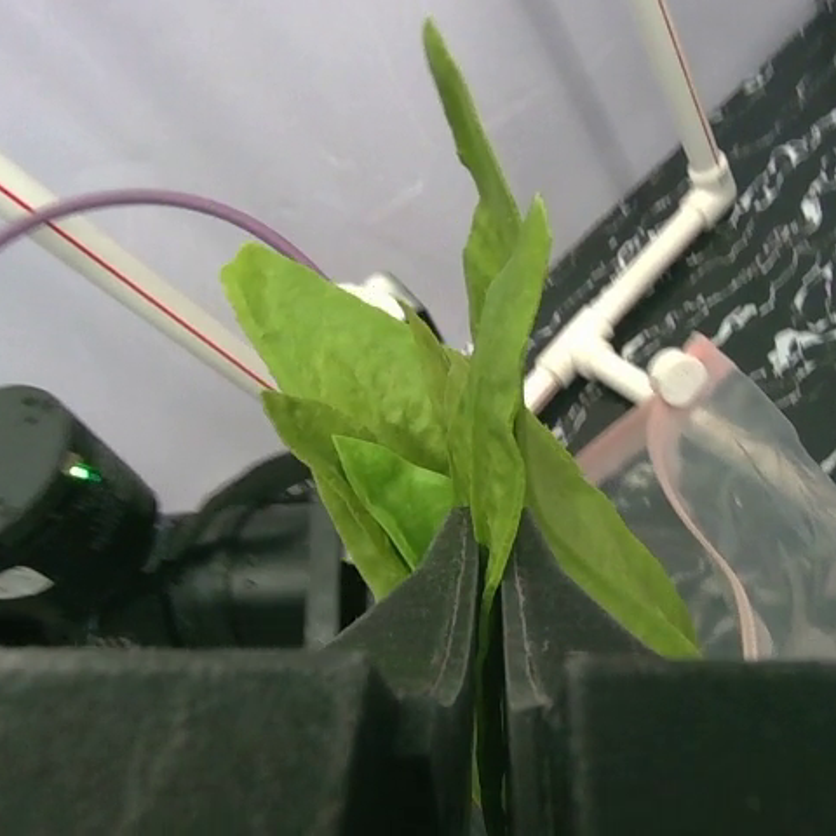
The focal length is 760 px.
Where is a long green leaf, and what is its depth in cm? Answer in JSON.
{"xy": [338, 352], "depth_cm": 15.5}
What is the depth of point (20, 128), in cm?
50.1
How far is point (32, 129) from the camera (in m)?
0.505
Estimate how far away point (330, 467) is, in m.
0.150
